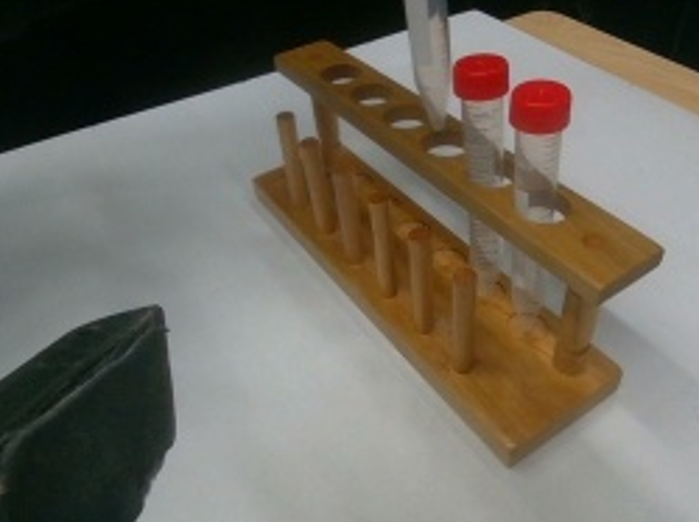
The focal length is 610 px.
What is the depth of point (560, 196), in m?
0.244
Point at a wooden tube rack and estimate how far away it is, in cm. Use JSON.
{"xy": [538, 375], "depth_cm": 26.8}
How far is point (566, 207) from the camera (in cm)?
24.3
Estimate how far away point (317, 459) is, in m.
0.260
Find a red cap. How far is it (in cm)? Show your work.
Position in the image: (538, 110)
Endpoints: (510, 106), (568, 106)
Size in pixels = 568 - 510 = 58 px
True size ~ 2.0 cm
Depth = focal length * true size / size in pixels = 610 * 2.0 / 58 = 21.0 cm
